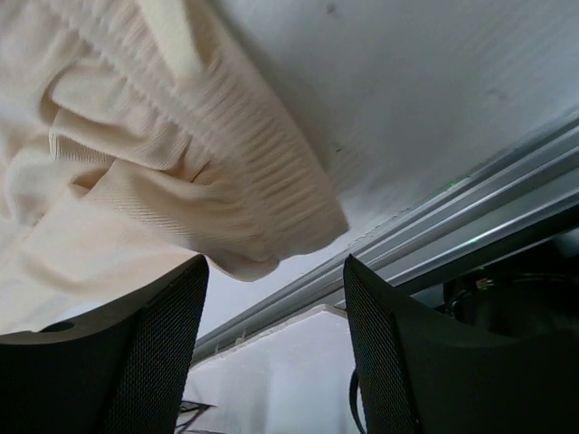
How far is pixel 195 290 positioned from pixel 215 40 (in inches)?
3.26

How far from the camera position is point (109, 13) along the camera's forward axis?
0.097 metres

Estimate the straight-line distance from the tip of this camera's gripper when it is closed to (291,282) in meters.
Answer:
0.083

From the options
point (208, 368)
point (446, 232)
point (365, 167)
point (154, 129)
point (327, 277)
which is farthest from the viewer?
point (208, 368)

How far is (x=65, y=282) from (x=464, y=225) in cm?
23.7

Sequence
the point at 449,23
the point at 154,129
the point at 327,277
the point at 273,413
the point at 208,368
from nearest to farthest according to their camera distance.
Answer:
1. the point at 449,23
2. the point at 154,129
3. the point at 327,277
4. the point at 208,368
5. the point at 273,413

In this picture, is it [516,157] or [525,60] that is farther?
[516,157]

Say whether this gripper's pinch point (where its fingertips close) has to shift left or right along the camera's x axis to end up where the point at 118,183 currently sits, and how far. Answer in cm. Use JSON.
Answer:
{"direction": "left", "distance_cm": 5.8}

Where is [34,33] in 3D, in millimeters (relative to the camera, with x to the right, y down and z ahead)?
(-73, -54, 100)

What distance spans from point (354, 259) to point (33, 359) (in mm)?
110

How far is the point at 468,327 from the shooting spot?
0.078m

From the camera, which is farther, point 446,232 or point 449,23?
point 446,232

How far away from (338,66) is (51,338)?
0.103 meters

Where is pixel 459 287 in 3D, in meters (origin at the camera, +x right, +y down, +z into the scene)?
(0.093, 0.035, 0.193)

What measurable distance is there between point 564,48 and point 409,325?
0.094 metres

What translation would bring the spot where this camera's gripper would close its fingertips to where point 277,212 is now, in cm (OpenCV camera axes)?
(0.2, -2.0, -1.9)

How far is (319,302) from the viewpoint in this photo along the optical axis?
25.3cm

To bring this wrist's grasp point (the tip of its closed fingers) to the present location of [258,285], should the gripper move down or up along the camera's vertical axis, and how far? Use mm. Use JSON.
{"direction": "down", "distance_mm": 25}

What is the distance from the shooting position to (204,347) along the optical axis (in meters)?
0.358

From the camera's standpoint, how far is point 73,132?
0.121 meters

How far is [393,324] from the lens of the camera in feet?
0.262

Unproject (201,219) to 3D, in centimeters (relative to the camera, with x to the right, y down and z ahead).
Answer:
(-3.3, -0.1, 13.1)

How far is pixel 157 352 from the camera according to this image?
9.2 cm

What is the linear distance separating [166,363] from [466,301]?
0.157 metres

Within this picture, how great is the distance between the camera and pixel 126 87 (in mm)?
112

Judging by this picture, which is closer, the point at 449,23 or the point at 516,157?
the point at 449,23

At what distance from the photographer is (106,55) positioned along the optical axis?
105 mm
